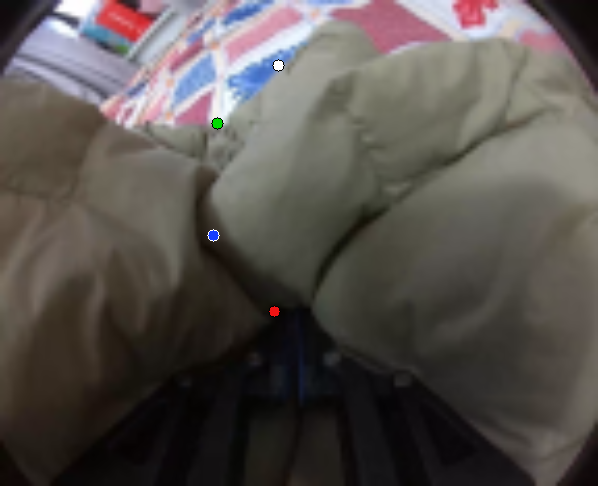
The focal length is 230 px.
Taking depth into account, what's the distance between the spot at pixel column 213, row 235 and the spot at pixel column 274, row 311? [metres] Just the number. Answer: 0.045
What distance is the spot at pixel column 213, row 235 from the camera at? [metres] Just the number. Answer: 0.092
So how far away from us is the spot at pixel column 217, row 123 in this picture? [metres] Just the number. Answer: 0.233
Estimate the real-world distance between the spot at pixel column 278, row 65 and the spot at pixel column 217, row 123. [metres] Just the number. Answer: 0.101
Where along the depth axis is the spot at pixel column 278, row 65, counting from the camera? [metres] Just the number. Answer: 0.196
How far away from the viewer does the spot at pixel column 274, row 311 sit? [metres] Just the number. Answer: 0.107
